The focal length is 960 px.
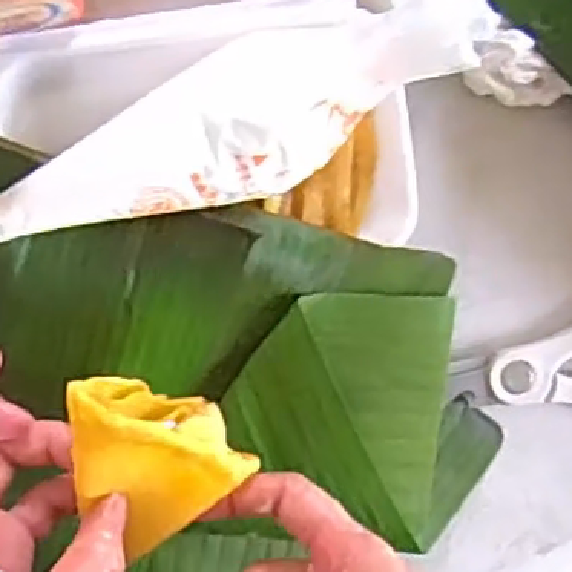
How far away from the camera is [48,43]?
0.397 meters

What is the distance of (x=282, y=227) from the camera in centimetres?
40.7

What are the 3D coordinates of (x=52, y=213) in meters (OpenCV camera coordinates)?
(-0.095, -0.029, 0.391)

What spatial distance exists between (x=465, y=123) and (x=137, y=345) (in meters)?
0.178

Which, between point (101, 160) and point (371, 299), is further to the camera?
point (371, 299)

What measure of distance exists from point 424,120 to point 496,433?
14.8 cm

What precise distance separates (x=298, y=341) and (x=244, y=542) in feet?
0.319

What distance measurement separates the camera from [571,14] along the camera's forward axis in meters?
0.427

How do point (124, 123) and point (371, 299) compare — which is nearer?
point (124, 123)

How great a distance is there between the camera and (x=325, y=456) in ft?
1.389

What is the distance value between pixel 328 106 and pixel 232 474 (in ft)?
0.498

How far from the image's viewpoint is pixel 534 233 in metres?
0.442

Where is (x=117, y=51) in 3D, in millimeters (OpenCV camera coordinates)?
(-72, -100, 405)

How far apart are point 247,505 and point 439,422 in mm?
104

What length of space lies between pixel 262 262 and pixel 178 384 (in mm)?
65

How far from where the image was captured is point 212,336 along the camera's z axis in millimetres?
417

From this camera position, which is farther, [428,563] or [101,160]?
[428,563]

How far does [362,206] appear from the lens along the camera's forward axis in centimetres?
43.0

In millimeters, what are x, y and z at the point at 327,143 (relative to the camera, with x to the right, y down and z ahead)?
(17, -60, 399)

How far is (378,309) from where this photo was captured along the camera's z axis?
435 millimetres

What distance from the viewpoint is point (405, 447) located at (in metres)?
0.442
